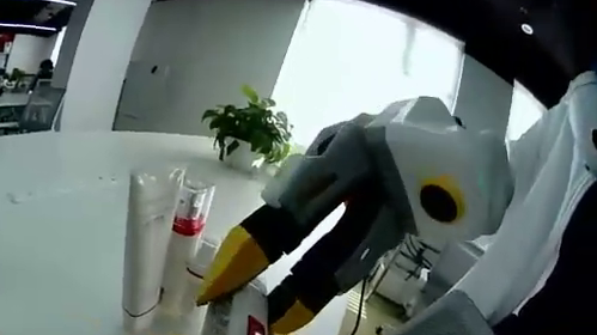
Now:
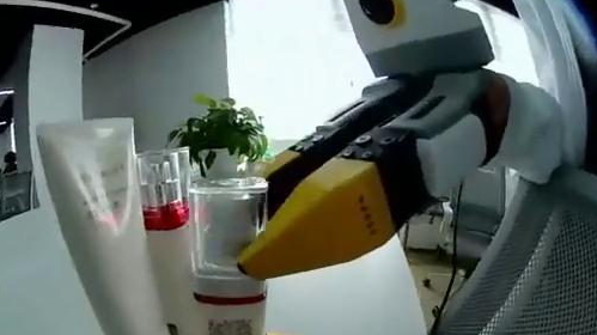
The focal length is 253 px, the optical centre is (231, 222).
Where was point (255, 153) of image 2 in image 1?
[274, 157]
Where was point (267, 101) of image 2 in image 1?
[307, 107]
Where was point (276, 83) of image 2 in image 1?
[322, 94]
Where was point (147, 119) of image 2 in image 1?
[190, 81]
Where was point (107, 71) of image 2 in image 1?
[172, 18]
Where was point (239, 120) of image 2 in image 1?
[271, 123]
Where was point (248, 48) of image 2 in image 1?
[310, 52]
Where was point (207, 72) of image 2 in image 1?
[263, 58]
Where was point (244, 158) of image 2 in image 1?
[262, 157]
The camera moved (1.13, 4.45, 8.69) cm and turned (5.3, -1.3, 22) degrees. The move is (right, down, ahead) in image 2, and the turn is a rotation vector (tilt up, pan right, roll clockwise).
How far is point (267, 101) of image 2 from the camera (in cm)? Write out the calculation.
Same point in image 1: (307, 107)
Lens distortion: too large to triangulate
Estimated depth ≈ 234.3 cm
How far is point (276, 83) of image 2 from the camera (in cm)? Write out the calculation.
Same point in image 1: (322, 94)
Lens distortion: too large to triangulate
Estimated depth ≈ 224.2 cm
